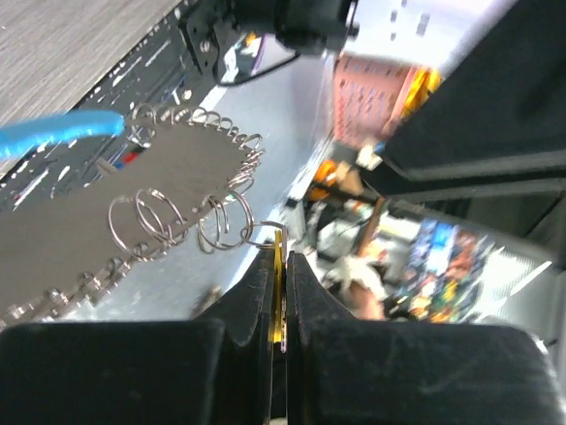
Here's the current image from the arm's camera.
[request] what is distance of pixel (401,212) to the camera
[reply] In camera coordinates, pixel (401,212) has a depth of 3.911 m.
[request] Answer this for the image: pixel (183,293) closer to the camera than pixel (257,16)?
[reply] no
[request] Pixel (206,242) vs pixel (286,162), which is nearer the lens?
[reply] Of pixel (206,242) and pixel (286,162), the camera is closer to pixel (206,242).
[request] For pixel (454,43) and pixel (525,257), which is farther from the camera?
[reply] Of pixel (454,43) and pixel (525,257), the one sitting further away is pixel (525,257).
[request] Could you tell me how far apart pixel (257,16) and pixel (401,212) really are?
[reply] Pixel (257,16) and pixel (401,212) are 3.720 m apart.
